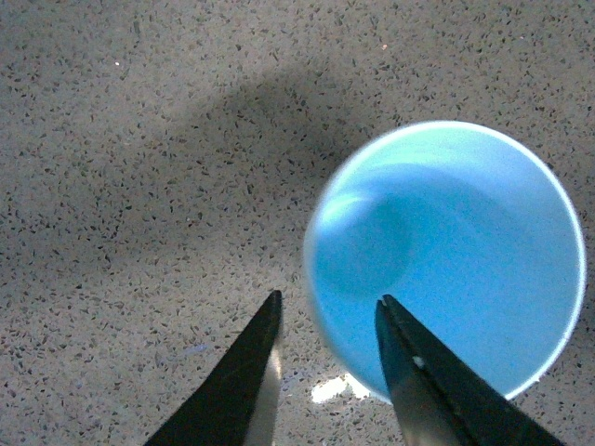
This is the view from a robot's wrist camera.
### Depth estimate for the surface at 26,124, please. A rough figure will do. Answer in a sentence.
The range from the camera to the surface at 26,124 is 0.16 metres.

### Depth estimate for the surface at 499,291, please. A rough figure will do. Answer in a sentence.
The range from the camera to the surface at 499,291 is 0.12 metres.

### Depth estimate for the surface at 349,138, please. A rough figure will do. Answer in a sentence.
The range from the camera to the surface at 349,138 is 0.18 metres.

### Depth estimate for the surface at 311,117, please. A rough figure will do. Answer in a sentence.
The range from the camera to the surface at 311,117 is 0.18 metres.

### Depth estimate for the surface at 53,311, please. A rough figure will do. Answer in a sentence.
The range from the camera to the surface at 53,311 is 0.16 metres.

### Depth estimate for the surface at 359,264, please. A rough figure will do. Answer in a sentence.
The range from the camera to the surface at 359,264 is 0.18 metres.

